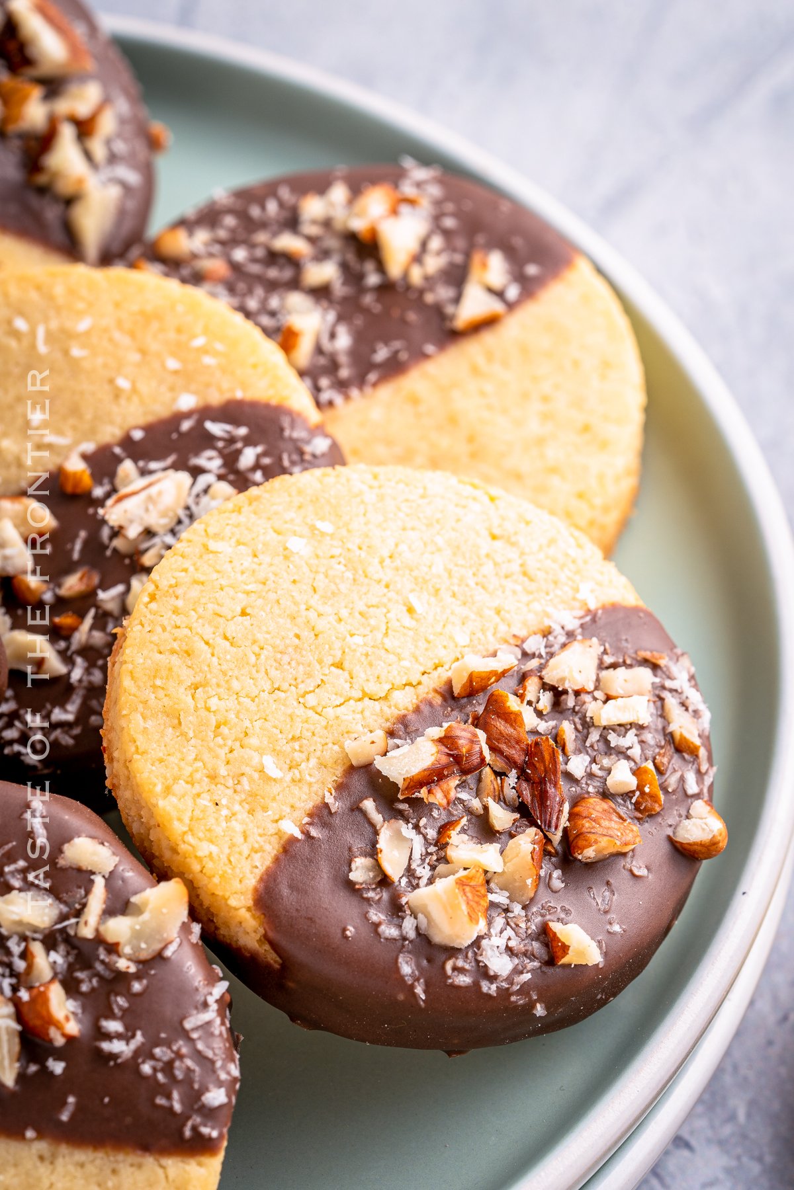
**Question:** Which object has the greater depth, the toasted almond chunk at column 147, row 921 or the surface at column 646, row 992?
(a) the surface at column 646, row 992 (b) the toasted almond chunk at column 147, row 921
**Answer:** a

**Question:** i need the depth for the cookie at column 472, row 776
(a) 0.580 metres (b) 0.182 metres (c) 0.394 metres (d) 0.267 metres
**Answer:** b

**Question:** Is the distance from the camera to the chopped almond piece at column 452, row 908 smaller than the distance from the camera to the surface at column 728, row 750?
(a) Yes (b) No
**Answer:** a

**Question:** Is the surface at column 71, row 603 at less than 0.34 metres from the camera?
(a) Yes (b) No
**Answer:** a

**Question:** What distance is the surface at column 418, row 560 from the camera at?
(a) 1.406 metres (b) 0.373 metres (c) 0.192 metres (d) 0.725 metres
**Answer:** c

